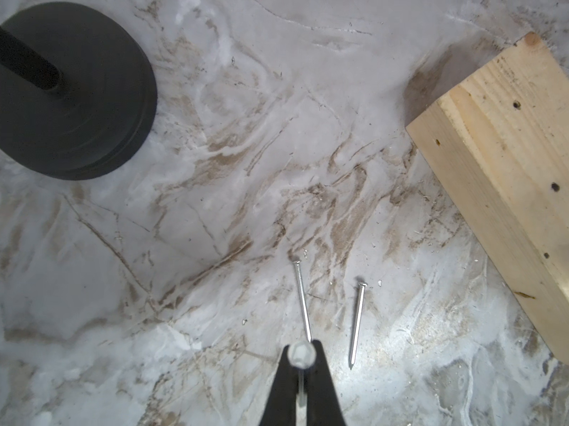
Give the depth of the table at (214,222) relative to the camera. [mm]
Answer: 176mm.
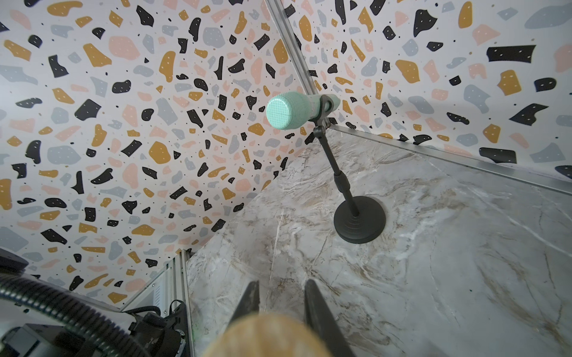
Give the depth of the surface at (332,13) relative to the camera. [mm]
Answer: 499mm.
